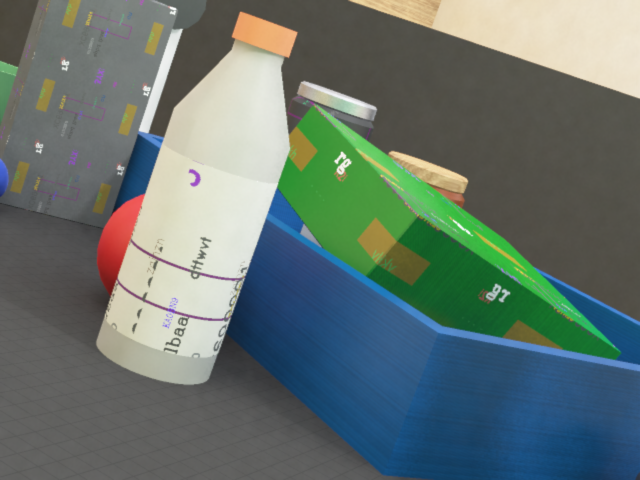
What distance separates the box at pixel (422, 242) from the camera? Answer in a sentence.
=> The depth of the box at pixel (422, 242) is 62.2 centimeters.
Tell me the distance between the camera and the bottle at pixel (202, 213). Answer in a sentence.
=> As far as I can tell, the bottle at pixel (202, 213) is 52.7 centimeters from the camera.
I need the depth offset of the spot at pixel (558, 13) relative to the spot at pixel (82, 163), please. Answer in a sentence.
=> With the spot at pixel (82, 163) set to zero depth, the spot at pixel (558, 13) sits at 364.3 centimeters.
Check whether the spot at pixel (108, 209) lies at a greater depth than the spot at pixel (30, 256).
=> Yes
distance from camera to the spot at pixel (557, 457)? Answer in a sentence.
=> Measured from the camera, the spot at pixel (557, 457) is 58.6 centimeters away.
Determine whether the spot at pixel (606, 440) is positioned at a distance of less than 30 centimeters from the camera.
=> No
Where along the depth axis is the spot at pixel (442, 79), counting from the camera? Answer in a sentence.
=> The camera is separated from the spot at pixel (442, 79) by 141.0 centimeters.
